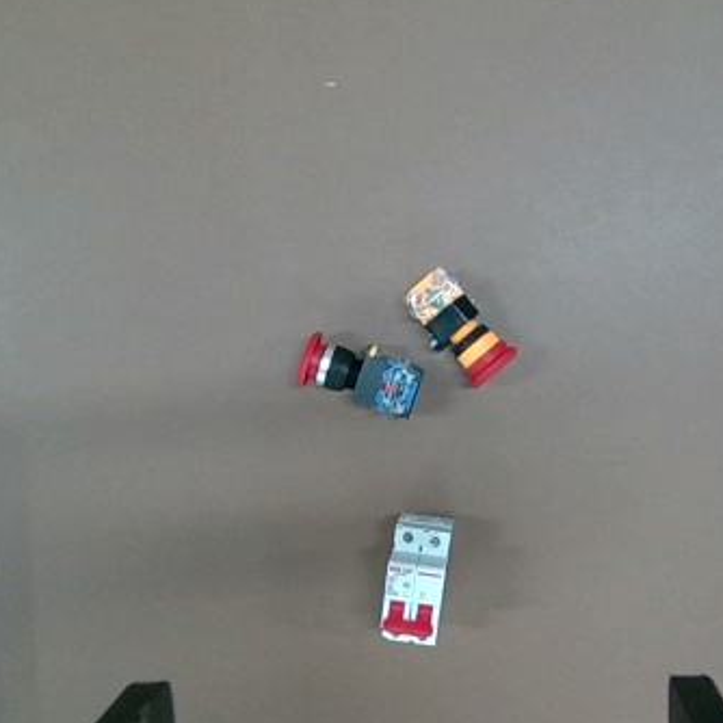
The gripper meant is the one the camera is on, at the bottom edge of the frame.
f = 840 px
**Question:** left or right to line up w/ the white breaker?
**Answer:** left

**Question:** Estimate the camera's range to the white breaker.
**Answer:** 51.8 cm

